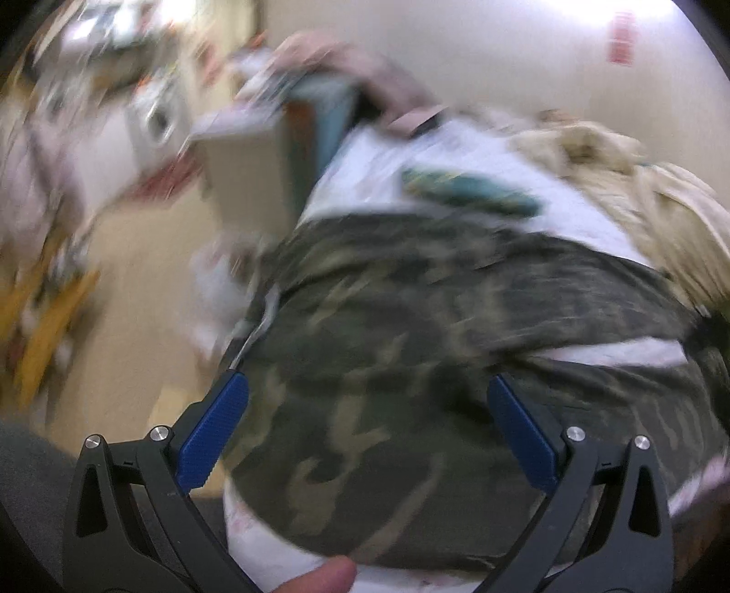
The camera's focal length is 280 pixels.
Distance of the surface at (168, 155) from the lens? (in centimeters) Answer in JSON.
Answer:
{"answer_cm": 193.2}
From where the camera stands, is the surface at (453, 502) or the surface at (461, 328) closer? Answer in JSON.
Answer:
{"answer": "surface at (453, 502)"}
farther from camera: the surface at (223, 118) than the surface at (390, 200)? Answer in JSON.
Answer:
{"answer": true}
